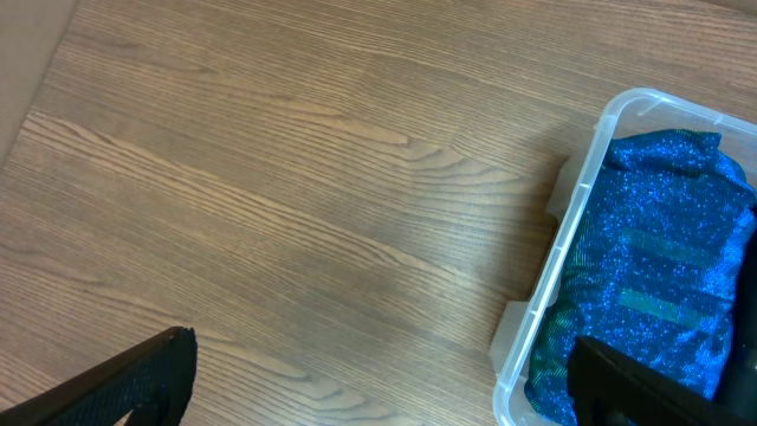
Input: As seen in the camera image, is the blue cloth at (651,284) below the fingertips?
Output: no
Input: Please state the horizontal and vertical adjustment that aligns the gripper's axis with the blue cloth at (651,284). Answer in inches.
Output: right 7.9, then down 3.9
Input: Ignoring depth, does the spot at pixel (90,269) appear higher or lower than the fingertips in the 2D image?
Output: higher
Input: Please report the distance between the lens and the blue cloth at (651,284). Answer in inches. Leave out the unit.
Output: 11.1
